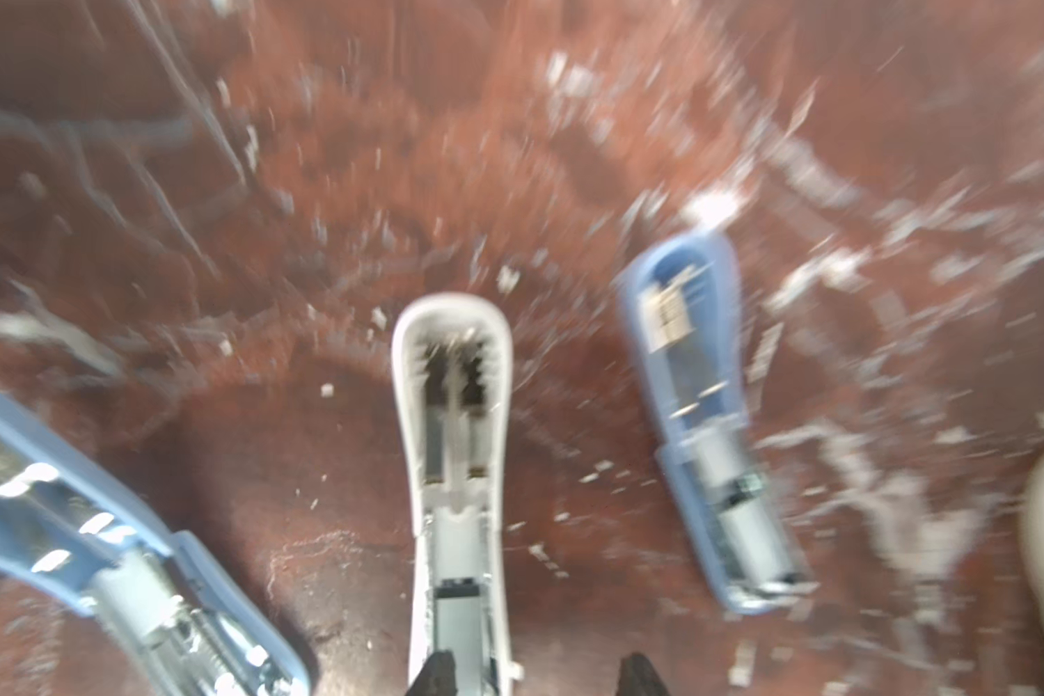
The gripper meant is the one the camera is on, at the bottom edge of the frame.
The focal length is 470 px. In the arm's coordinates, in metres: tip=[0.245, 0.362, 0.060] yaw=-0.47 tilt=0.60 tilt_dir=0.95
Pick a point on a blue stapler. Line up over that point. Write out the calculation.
Blue stapler: pixel (98, 550)
Going straight down, the gripper lands at: (509, 605)
Gap right in the image ≈ -0.101 m
Gap up in the image ≈ 0.022 m
Image right, in the arm's axes = (cos(yaw), sin(yaw)) = (cos(-0.47), sin(-0.47)) = (0.892, -0.453)
Image up, in the arm's axes = (-sin(yaw), cos(yaw)) = (0.453, 0.892)
Move = gap right × image right + gap up × image up = -0.101 × (0.892, -0.453) + 0.022 × (0.453, 0.892) = (-0.080, 0.065) m
Target = tip + move = (0.245, 0.362) + (-0.080, 0.065) = (0.165, 0.427) m
Length of the move = √((-0.080)² + 0.065²) = 0.103 m
Lined up already (within 0.02 m)? 0.103 ≥ 0.02, so no
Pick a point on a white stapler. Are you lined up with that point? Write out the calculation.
White stapler: pixel (455, 493)
Going straight down, the gripper lands at: (509, 605)
Gap right in the image ≈ -0.015 m
Gap up in the image ≈ 0.033 m
Image right, in the arm's axes = (cos(yaw), sin(yaw)) = (cos(-0.47), sin(-0.47)) = (0.892, -0.453)
Image up, in the arm's axes = (-sin(yaw), cos(yaw)) = (0.453, 0.892)
Move = gap right × image right + gap up × image up = -0.015 × (0.892, -0.453) + 0.033 × (0.453, 0.892) = (0.002, 0.036) m
Target = tip + move = (0.245, 0.362) + (0.002, 0.036) = (0.247, 0.398) m
Length of the move = √(0.002² + 0.036²) = 0.036 m
Lined up (within 0.02 m)? 0.036 ≥ 0.02, so no
